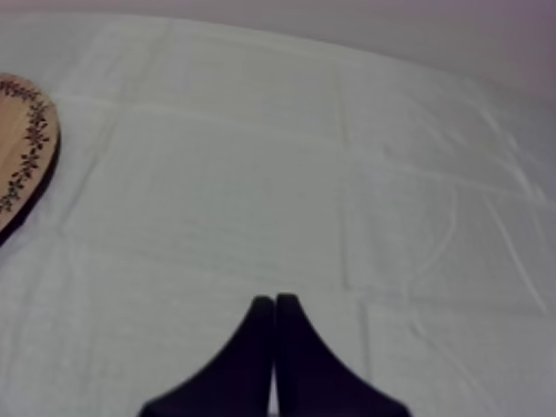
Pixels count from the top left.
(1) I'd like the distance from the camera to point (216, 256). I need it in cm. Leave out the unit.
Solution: 31.4
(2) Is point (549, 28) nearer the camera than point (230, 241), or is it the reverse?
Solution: point (230, 241)
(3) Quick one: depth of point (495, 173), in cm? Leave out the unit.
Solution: 47.5
